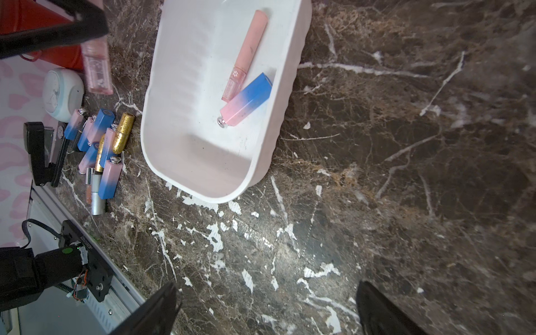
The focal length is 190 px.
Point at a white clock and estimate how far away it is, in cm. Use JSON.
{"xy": [64, 85], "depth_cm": 38.3}
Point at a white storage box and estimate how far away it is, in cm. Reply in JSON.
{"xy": [211, 159], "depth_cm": 26.6}
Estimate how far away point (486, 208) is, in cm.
15.4
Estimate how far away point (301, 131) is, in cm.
21.6
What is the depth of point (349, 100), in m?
0.195
